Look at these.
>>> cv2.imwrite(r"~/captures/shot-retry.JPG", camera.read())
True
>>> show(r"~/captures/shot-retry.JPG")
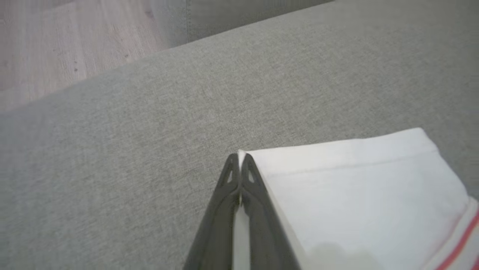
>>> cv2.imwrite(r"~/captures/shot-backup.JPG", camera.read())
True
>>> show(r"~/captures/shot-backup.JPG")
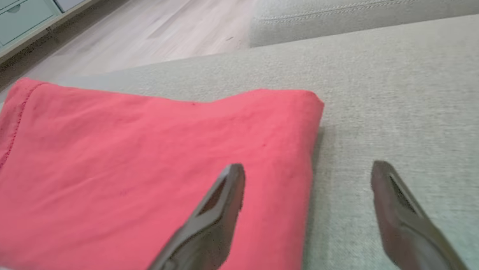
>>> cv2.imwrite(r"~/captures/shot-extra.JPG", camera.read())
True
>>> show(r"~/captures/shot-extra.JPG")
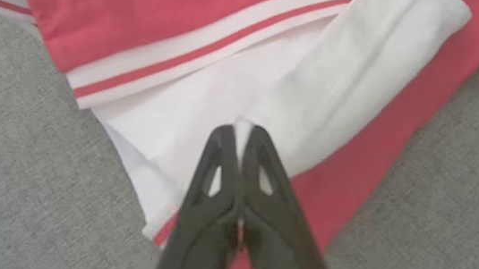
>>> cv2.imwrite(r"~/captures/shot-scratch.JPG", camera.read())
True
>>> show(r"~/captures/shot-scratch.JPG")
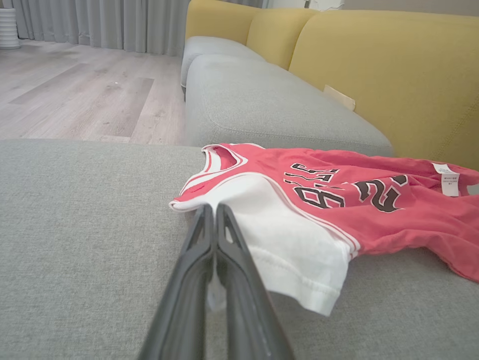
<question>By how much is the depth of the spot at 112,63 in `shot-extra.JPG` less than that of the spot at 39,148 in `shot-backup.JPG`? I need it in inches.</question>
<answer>1.7 inches</answer>
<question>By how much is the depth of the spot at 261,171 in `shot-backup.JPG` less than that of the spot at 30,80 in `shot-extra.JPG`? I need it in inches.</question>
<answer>2.1 inches</answer>
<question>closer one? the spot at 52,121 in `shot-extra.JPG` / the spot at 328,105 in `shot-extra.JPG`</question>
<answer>The spot at 328,105 in `shot-extra.JPG`</answer>
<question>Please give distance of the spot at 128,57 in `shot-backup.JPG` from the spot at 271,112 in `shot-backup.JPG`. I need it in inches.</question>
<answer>65.5 inches</answer>
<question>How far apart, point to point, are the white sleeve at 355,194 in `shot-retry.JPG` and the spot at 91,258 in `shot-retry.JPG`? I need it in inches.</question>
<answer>5.8 inches</answer>
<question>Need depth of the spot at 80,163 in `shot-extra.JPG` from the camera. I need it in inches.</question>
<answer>7.2 inches</answer>
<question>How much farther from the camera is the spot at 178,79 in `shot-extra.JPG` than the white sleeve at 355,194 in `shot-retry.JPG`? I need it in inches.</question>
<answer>2.8 inches</answer>
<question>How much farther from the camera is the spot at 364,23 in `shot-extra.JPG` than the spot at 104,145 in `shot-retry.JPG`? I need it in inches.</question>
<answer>1.4 inches</answer>
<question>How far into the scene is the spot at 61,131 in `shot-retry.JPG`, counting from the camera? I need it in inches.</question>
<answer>4.9 inches</answer>
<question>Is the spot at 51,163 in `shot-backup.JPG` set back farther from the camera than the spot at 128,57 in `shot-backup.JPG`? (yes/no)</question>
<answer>No</answer>
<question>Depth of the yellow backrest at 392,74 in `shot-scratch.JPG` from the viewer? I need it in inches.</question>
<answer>32.3 inches</answer>
